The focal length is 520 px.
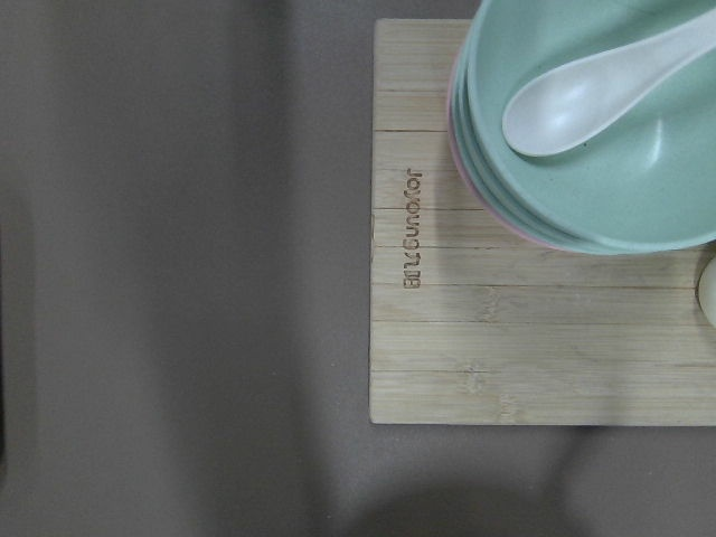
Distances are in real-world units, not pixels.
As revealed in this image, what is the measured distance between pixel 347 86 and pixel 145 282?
0.172 metres

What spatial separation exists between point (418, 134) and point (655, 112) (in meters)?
0.120

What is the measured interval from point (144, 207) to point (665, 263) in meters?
0.317

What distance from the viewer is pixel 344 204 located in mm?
315

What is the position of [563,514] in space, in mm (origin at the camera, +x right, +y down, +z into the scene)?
(130, 158, 330)

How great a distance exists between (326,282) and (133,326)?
12.4 cm

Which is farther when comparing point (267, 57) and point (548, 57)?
point (267, 57)

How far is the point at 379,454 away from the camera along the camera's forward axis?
1.078 feet

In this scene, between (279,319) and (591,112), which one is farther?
(279,319)

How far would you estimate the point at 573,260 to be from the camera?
1.017 feet

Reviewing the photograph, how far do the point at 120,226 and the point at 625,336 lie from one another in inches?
12.46

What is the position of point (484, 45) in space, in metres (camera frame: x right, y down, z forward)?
(0.050, -0.089, 0.207)

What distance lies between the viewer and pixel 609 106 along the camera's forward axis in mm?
236

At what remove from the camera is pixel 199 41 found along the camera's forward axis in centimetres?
30.9

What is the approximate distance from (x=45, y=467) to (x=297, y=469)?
0.163 metres

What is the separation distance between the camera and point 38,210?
1.046 ft

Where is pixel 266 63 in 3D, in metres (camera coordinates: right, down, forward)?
(-0.055, -0.122, 0.309)

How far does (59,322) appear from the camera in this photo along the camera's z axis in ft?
1.065

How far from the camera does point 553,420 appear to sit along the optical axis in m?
0.319

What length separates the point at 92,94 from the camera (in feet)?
1.025
